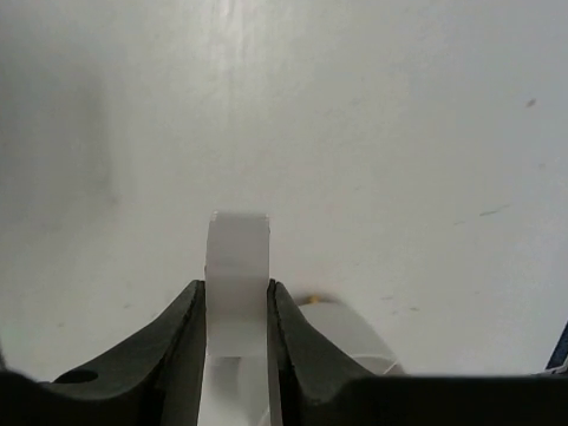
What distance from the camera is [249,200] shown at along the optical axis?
384mm

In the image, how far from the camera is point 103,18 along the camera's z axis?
29.2 centimetres

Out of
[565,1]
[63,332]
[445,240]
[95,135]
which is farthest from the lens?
[445,240]

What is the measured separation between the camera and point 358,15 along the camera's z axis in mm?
349

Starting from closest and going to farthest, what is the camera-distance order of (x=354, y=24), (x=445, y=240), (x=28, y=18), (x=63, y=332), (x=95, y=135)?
(x=28, y=18)
(x=95, y=135)
(x=354, y=24)
(x=63, y=332)
(x=445, y=240)

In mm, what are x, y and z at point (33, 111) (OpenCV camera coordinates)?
(-166, -67, 300)

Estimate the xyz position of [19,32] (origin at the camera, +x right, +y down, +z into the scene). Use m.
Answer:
(-0.163, -0.111, 0.279)

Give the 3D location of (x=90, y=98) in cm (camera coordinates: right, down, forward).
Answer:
(-13.1, -7.7, 30.9)

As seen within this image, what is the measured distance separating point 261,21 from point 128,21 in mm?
90

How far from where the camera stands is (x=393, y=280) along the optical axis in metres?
0.481

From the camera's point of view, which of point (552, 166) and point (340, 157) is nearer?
point (340, 157)

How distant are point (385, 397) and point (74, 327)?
402 millimetres

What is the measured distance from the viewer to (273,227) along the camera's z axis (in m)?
0.403

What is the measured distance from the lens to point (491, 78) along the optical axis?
0.412 meters

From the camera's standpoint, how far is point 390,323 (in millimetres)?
510

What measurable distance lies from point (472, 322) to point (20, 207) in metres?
0.497

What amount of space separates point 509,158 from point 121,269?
0.375 meters

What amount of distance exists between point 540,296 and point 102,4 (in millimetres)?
569

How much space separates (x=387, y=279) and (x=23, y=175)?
1.133 ft

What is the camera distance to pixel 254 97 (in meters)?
0.348

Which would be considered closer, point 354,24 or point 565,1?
point 354,24

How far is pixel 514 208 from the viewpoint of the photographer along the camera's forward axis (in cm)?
49.4

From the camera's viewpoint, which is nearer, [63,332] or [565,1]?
[63,332]
